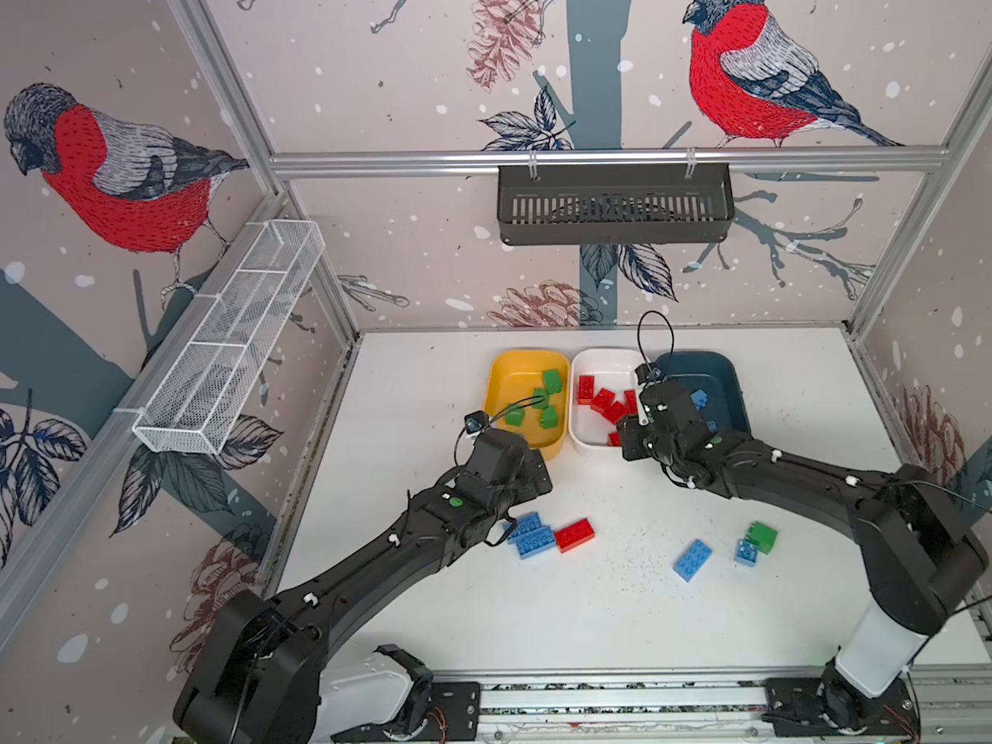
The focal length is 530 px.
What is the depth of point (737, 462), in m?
0.624
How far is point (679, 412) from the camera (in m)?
0.695
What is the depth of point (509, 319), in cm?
126.0
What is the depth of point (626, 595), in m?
0.853
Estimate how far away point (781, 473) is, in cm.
58.3
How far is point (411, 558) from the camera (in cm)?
53.2
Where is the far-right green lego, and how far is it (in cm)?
(764, 537), 88.9 cm
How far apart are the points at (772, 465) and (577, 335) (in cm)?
72.7
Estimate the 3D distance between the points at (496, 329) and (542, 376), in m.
0.222
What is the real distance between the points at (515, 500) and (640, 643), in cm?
29.9
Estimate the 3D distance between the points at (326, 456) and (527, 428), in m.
0.390
